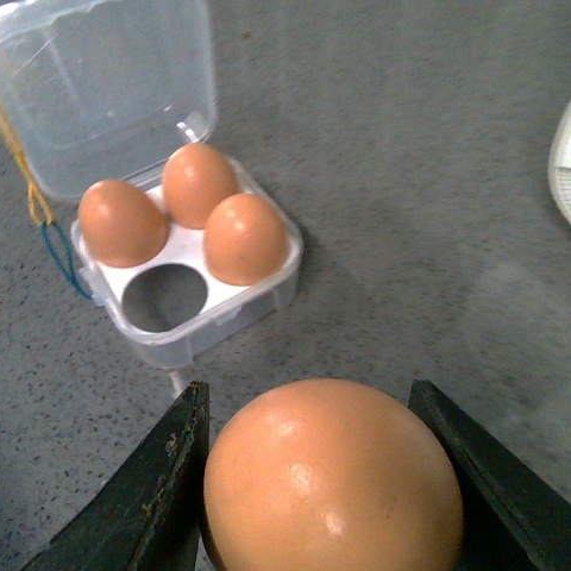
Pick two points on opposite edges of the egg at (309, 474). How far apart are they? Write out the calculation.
Physical span: about 4.0 cm
Edge pixels: (205, 474), (455, 474)
Apparent span = 455 - 205 = 250 px
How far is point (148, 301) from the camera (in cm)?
23.8
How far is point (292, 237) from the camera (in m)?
0.231
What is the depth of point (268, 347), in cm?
24.2
